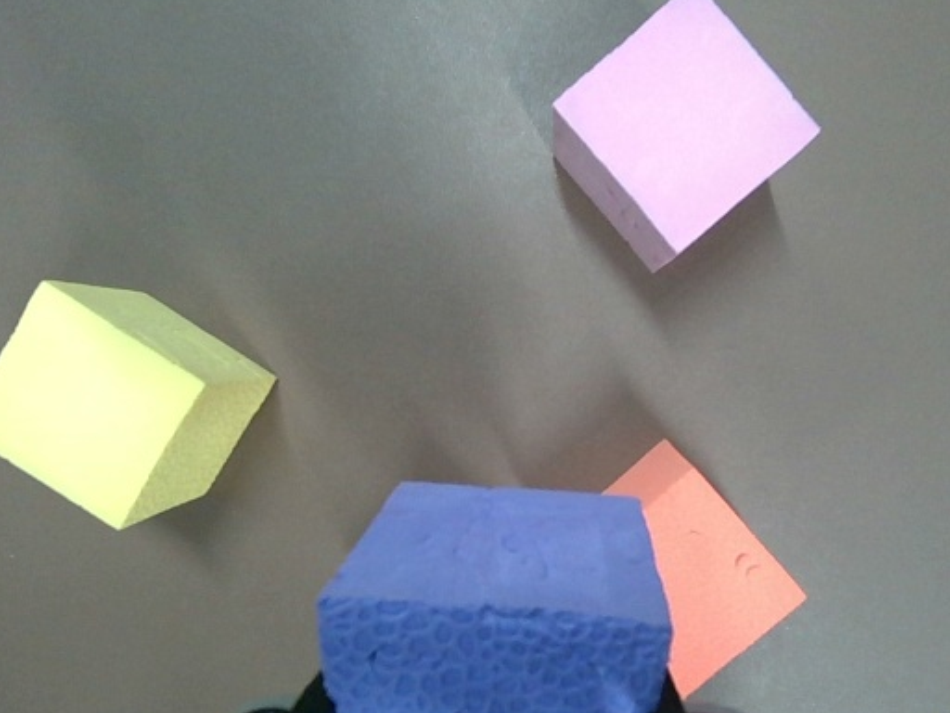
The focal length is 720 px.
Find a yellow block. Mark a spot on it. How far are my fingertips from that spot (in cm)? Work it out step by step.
Where the fingertips would meet: at (502, 686), depth: about 16.4 cm
Yellow block: at (115, 403), depth: about 23.5 cm
Forward = object depth - fingertip depth = 23.5 - 16.4 = 7.1 cm
Right of the fingertips: about -13.2 cm
Down from the fingertips: about -6.6 cm
Straight-line distance = sqrt(forward^2 + right^2 + down^2) = sqrt(7.1^2 + (-13.2)^2 + (-6.6)^2) = 16.4 cm
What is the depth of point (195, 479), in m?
0.278
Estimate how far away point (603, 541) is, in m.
0.145
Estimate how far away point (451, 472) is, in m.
0.298
